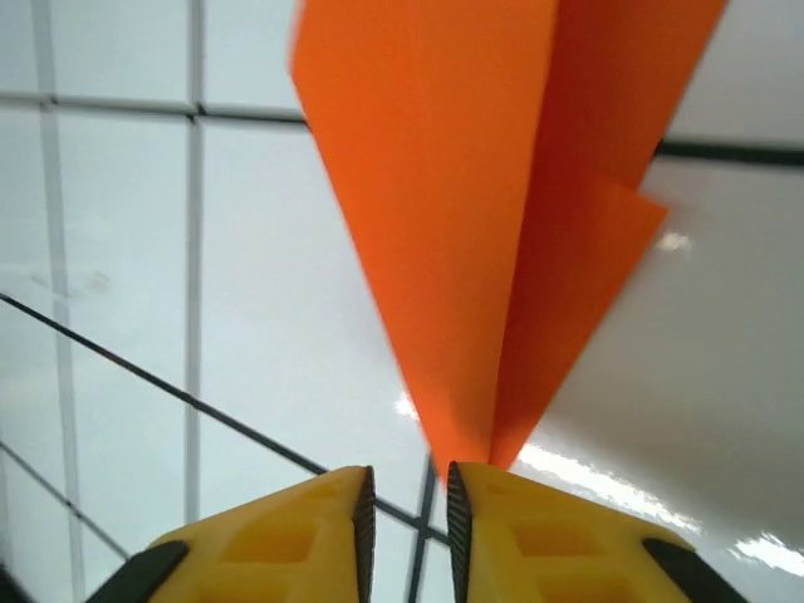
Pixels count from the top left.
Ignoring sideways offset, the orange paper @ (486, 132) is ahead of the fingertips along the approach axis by 4.2 centimetres.
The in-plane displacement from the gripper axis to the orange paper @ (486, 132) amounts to 1.6 centimetres right and 5.9 centimetres up.
